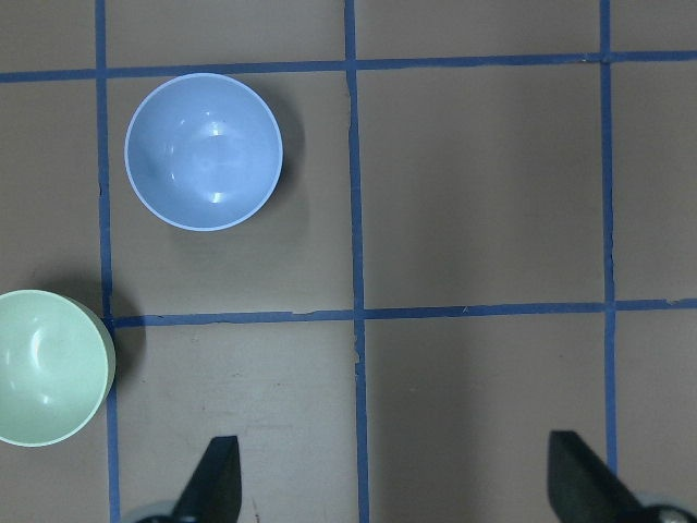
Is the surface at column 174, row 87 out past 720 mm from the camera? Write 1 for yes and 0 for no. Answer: 0
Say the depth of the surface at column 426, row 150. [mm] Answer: ~485 mm
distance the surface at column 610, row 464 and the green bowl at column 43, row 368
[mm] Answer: ~552 mm
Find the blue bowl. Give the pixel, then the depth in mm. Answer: column 203, row 149, 480 mm
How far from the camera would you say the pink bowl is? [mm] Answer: Not in the image
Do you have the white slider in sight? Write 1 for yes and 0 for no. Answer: 0
